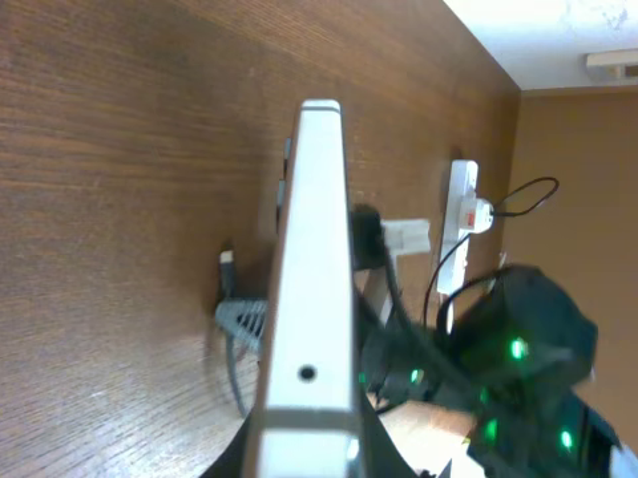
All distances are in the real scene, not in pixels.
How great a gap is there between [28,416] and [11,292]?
64 millimetres

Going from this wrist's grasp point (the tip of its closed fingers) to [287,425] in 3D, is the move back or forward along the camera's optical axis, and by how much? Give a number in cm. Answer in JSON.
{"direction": "back", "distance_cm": 2.7}

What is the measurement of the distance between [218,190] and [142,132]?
0.065 meters

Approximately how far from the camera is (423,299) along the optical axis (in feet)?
2.071

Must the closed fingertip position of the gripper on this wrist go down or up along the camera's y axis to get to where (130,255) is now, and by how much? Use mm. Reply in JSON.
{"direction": "up", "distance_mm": 24}

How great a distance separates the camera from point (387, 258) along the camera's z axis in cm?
28.6

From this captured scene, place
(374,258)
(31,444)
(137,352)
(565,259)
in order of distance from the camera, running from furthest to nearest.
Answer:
(565,259), (374,258), (137,352), (31,444)

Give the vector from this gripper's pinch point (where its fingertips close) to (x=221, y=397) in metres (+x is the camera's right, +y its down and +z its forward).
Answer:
(-0.072, 0.084, 0.225)

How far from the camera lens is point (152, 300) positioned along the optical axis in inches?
10.31

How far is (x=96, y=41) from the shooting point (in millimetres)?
215

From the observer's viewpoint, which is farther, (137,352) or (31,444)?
(137,352)

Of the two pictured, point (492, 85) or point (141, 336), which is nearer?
point (141, 336)

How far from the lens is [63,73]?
0.206 meters

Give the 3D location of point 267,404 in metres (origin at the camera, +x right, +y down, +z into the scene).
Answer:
(-0.008, 0.027, 0.070)

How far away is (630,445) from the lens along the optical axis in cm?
84.4

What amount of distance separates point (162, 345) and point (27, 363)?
0.253 feet

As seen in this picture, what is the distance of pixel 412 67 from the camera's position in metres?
0.503

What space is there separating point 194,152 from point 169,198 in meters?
0.035

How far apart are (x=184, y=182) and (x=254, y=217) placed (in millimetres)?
68

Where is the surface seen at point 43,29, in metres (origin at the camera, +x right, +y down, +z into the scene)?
(-0.126, -0.096, 0.196)

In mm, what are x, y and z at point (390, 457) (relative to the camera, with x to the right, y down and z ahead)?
(10, 30, 59)

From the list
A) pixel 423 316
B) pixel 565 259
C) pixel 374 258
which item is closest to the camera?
pixel 374 258

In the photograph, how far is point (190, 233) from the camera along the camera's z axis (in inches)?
10.96

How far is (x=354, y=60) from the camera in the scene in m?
0.403

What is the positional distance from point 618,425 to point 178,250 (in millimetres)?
979

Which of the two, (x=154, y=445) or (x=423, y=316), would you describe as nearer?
(x=154, y=445)

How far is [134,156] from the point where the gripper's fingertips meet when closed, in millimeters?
195
